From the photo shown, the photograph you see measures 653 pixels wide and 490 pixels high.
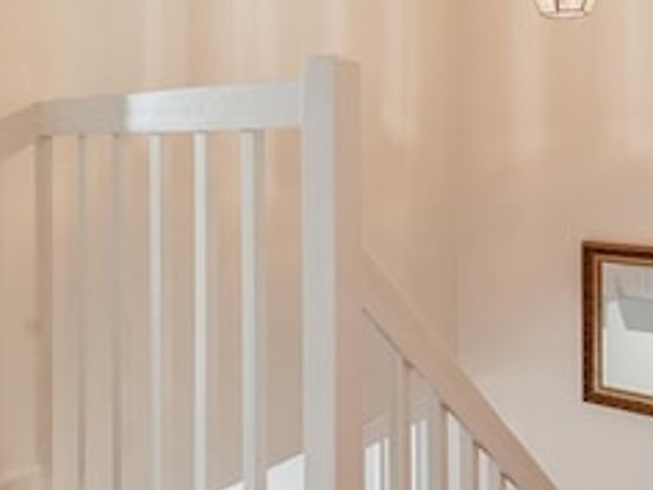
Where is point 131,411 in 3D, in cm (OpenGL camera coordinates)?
(-53, -43, -220)

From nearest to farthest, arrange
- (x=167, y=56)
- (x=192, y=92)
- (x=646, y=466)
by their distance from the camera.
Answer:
(x=192, y=92), (x=167, y=56), (x=646, y=466)

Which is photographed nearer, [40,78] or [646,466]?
[40,78]

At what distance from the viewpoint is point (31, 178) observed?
1.93 metres

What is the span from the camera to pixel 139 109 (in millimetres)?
1605

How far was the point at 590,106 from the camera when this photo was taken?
10.8 feet

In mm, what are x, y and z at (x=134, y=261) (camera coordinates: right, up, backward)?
(-531, -31, -2182)

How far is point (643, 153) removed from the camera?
3.19 metres

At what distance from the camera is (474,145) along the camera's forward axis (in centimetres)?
364

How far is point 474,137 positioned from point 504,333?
0.91 metres

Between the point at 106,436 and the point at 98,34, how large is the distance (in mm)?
1043

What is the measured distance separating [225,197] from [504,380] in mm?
1823

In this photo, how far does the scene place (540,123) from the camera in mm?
3431

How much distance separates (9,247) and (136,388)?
583 mm

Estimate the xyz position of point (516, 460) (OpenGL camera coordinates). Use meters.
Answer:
(0.43, -0.47, -1.88)

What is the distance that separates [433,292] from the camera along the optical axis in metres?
3.61

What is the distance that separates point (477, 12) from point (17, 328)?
8.25 ft

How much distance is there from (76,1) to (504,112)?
7.00 feet

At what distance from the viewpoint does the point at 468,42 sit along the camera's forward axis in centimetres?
358

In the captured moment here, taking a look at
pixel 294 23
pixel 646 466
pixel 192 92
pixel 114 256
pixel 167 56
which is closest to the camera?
pixel 192 92

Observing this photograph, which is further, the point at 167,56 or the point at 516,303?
the point at 516,303

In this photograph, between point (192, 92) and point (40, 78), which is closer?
point (192, 92)

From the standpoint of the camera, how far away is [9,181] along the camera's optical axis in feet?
6.17
